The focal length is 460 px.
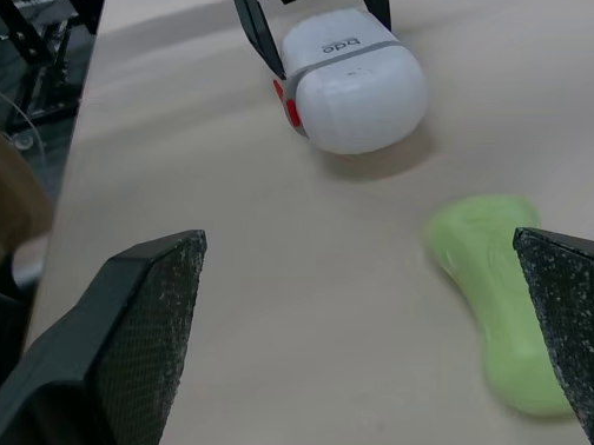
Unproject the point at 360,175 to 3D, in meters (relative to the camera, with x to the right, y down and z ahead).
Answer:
(0.032, -0.023, 0.230)

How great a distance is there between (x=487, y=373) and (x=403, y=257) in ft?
0.18

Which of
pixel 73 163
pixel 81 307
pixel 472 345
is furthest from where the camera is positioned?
pixel 73 163

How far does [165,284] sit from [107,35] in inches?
17.64

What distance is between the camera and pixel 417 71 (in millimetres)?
221

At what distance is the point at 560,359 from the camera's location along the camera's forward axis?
8.4cm

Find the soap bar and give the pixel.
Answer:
(506, 304)

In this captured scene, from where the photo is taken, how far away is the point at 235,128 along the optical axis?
0.937ft

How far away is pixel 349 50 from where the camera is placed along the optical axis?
23.0cm

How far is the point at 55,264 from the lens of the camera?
0.25 metres

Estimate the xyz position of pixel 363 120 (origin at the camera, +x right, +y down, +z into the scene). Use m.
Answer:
(0.032, -0.049, 0.218)

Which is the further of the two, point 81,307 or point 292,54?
point 292,54

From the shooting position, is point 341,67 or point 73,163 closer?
point 341,67

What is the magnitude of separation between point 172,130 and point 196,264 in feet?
0.74

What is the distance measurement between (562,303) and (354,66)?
167mm

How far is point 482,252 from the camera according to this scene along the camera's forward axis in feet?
0.57

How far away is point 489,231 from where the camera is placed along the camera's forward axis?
7.03 inches

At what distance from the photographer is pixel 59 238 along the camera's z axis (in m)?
0.26
